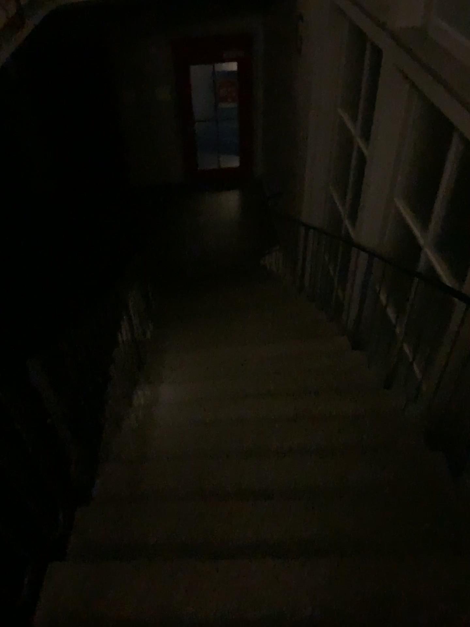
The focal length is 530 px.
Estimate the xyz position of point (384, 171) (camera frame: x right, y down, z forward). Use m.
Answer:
(1.11, -1.00, 3.87)

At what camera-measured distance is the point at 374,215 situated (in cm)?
405

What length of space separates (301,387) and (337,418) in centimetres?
51

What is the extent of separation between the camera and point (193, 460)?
99.6 inches

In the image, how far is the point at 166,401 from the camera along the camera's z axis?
327cm

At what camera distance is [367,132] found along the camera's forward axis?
14.4ft

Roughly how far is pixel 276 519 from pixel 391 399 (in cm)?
126

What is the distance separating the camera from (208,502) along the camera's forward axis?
220cm

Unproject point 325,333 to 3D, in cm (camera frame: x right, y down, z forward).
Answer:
(77, 22, 442)

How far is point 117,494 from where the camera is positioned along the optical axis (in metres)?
2.27

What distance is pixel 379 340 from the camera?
3404 mm

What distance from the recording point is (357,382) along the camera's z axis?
11.0 ft

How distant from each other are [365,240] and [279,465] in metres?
2.30

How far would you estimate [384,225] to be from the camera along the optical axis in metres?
3.98

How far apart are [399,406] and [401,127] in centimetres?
194

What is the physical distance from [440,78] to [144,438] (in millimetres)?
2413

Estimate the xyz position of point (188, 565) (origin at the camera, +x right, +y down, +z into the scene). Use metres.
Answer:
(-0.16, 0.89, 1.81)

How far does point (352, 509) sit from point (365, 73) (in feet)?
11.4
